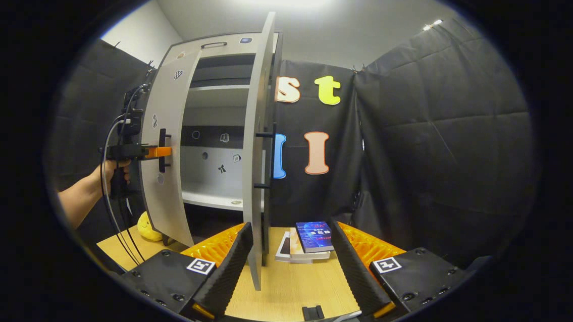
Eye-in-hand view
(1) Say the depth of the tall double-door shoe cabinet located at (215, 138). Measure in cm. Just the number.
Solution: 74.8
(2) Say the depth of pixel (407, 63). Measure in cm. Just the number.
Solution: 47.0
(3) Say the depth of pixel (220, 170). Measure in cm. Just the number.
Solution: 76.4
(4) Say the depth of pixel (198, 174). Measure in cm. Just the number.
Solution: 75.5
(5) Say the depth of pixel (225, 189). Measure in cm. Just the number.
Solution: 72.2
